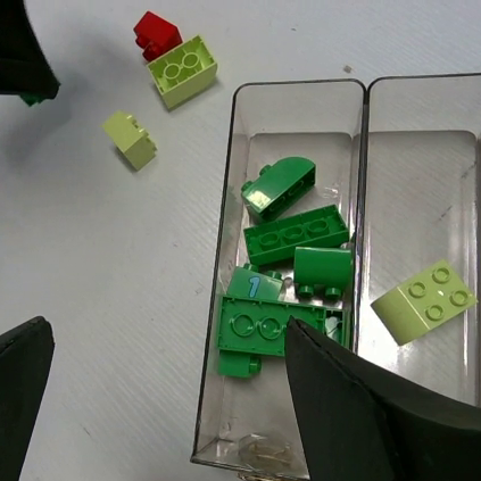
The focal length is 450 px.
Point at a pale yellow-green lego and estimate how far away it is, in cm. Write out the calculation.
Location: (130, 137)
Endpoints: (112, 116), (149, 161)
Apparent size = sqrt((149 - 112)^2 + (161 - 116)^2) = 58 px
Real size: about 4.2 cm
Distance from the camera = focal length * real size / apparent size = 450 * 4.2 / 58 = 32.6 cm
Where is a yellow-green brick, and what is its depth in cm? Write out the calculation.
Location: (184, 71)
Endpoints: (157, 88), (211, 55)
Apparent size = sqrt((211 - 157)^2 + (88 - 55)^2) = 63 px
Real size: about 4.8 cm
Distance from the camera = focal length * real size / apparent size = 450 * 4.8 / 63 = 34.3 cm
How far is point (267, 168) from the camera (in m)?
0.295
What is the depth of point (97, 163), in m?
0.364
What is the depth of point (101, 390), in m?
0.324
